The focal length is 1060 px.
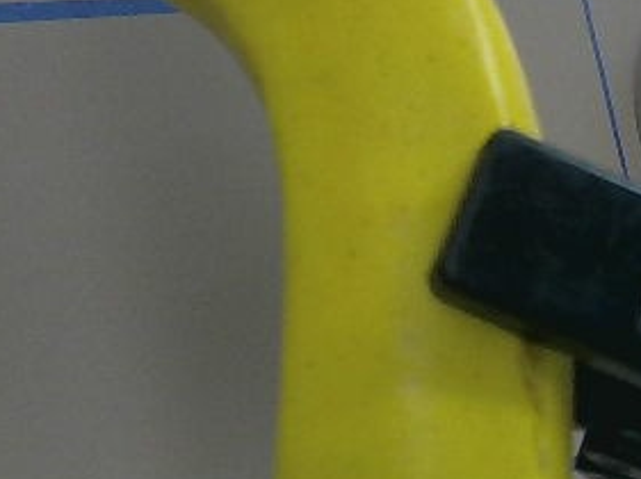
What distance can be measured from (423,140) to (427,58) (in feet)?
0.041

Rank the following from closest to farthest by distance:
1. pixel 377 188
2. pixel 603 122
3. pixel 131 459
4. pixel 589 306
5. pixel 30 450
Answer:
pixel 589 306 < pixel 377 188 < pixel 30 450 < pixel 131 459 < pixel 603 122

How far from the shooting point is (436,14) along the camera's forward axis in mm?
153

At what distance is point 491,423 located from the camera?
0.461 feet

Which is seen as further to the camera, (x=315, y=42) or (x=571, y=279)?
(x=315, y=42)

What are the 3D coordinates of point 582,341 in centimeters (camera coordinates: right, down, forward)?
(3.3, 1.3, 13.1)

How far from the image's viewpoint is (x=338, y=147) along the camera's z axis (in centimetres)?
15.4

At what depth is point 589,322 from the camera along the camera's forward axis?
5.12 inches

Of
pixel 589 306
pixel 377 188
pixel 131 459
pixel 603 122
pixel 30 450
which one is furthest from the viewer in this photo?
pixel 603 122

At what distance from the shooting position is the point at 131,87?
587 millimetres

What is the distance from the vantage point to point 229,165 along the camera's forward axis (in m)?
0.631

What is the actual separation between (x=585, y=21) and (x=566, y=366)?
2.898 feet

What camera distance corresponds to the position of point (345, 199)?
5.99 inches

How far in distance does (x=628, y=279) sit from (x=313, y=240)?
47mm

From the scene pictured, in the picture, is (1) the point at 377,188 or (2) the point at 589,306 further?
(1) the point at 377,188

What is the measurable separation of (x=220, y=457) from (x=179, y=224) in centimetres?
13.1

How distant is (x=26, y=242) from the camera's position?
1.739 feet

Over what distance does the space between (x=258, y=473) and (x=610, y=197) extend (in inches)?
20.12

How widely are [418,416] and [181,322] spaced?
0.459 metres

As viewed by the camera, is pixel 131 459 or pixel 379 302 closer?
pixel 379 302

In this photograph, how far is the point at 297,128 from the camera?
158 mm

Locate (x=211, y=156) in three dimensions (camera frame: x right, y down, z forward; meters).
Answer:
(-0.063, -0.049, 0.621)

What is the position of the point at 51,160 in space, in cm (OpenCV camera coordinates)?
(-13.5, -4.0, 54.6)
